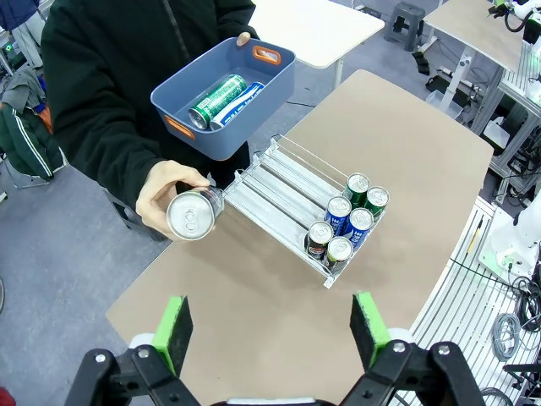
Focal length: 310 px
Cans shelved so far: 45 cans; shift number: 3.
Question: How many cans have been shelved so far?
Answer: A total of 45 cans have been shelved so far.

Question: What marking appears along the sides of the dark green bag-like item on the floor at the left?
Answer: It has white stripes.

Question: At what distance from the camera does the green can at pixel x=217, y=99 appear?
Answer: 0.567 m.

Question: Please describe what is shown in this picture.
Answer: A person in dark clothing holds a bin and a beverage can beside a brown table bearing a rack of cans, with two gripper fingers visible in the foreground.

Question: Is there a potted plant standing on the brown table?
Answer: No, there is not.

Question: Depth estimate for the dispenser at pixel x=279, y=190, please.
Answer: 0.811 m.

Question: How far is point x=359, y=57 beyond point x=491, y=35 as seen from the camera?
Answer: 1.224 m.

